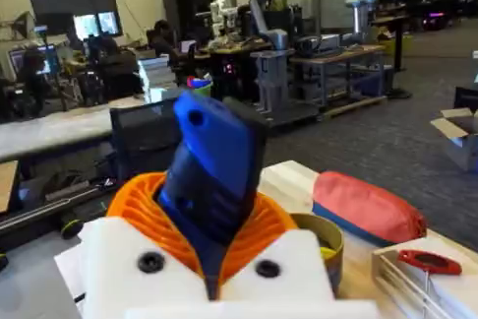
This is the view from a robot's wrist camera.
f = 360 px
* **true width of the red pouch (centimetres):** 10.1
* **the red pouch major axis length (centimetres):** 22.5
* **the red pouch distance from lens (centimetres):** 65.1
